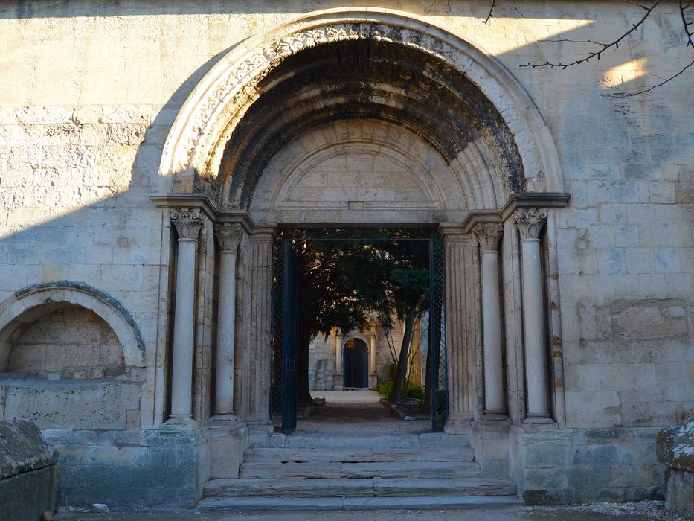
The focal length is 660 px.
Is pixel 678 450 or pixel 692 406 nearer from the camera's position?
pixel 678 450

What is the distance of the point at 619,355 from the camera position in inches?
268

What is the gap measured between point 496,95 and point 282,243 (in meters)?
3.39

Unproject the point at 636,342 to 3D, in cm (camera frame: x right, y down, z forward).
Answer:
(302, 86, 683)

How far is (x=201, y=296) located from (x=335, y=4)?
143 inches

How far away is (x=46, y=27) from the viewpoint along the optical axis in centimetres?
746

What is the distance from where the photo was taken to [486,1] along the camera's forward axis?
24.7 ft

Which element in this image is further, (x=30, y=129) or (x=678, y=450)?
(x=30, y=129)

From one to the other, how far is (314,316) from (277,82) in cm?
761

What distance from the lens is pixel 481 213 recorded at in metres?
7.69

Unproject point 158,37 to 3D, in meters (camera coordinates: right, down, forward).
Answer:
(-2.11, -2.50, 7.42)

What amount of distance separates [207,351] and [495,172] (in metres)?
3.91

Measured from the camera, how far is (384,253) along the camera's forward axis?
48.4 ft

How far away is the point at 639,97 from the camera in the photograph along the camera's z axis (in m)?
7.26

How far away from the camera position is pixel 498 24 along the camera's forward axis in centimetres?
748

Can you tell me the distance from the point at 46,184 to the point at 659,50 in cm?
694

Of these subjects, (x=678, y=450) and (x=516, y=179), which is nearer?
(x=678, y=450)

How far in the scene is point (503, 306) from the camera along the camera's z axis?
25.2 feet

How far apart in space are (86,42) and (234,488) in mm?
5146

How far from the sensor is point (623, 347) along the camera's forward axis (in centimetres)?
682

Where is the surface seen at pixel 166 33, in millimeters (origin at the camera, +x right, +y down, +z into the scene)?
(-2026, -2558, 7426)
